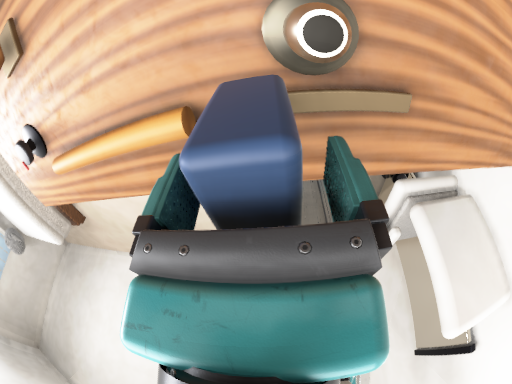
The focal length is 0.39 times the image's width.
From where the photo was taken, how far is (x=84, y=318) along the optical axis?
1969 mm

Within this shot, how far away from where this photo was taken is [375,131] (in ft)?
0.759

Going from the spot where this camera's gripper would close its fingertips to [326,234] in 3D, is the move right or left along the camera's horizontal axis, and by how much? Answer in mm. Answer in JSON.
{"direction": "right", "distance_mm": 23}

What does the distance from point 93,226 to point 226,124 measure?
325.5cm

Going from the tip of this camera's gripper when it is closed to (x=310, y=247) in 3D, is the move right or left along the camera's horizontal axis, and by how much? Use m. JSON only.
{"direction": "right", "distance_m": 0.016}

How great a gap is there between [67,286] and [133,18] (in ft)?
15.971

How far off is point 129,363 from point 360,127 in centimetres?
334.0

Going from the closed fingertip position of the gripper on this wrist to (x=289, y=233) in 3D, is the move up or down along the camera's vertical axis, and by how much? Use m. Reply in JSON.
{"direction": "down", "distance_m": 0.032}

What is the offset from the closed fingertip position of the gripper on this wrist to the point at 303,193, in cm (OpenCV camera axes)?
(23.7, 2.6, 83.9)

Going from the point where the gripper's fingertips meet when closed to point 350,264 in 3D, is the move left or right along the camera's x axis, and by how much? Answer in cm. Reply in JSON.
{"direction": "right", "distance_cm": 2.8}

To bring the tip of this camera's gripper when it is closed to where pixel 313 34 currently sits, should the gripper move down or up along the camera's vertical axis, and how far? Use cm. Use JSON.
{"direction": "up", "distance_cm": 10.4}

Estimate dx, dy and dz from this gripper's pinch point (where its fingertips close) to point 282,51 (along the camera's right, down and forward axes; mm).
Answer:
(25, -120, 29)

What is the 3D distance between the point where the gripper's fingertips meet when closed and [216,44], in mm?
146

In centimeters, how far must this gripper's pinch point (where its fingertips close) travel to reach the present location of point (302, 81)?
13.3

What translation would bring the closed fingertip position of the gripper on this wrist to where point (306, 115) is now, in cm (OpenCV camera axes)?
(6.1, -7.6, 9.5)

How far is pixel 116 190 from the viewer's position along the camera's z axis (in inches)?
13.78

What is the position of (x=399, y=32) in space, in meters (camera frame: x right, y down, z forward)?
(0.159, -0.177, 0.125)

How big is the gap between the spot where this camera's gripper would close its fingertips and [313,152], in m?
0.165

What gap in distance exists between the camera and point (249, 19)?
5.59 inches

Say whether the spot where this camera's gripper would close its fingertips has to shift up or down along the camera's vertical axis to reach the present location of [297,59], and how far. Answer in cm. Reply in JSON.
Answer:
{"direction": "up", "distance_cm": 11.5}
